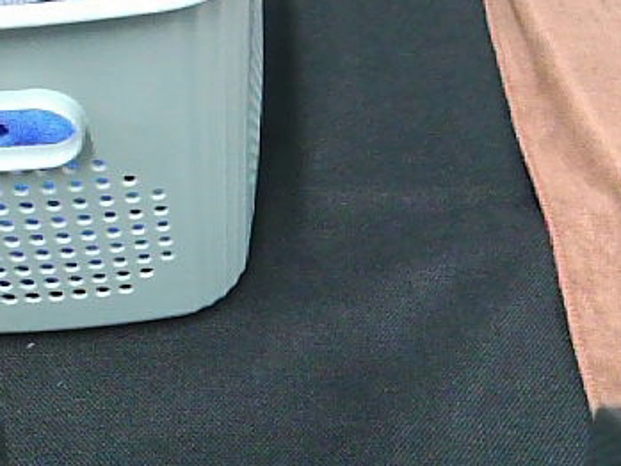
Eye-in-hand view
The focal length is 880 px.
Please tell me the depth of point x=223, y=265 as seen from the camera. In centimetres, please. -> 41.1 centimetres
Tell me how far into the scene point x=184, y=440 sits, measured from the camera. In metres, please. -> 0.387 metres
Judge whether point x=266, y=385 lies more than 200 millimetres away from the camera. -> Yes
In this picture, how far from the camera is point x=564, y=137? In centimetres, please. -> 52.0 centimetres
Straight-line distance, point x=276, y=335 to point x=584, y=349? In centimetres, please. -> 14.8 centimetres
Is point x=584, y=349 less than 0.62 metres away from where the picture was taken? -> Yes
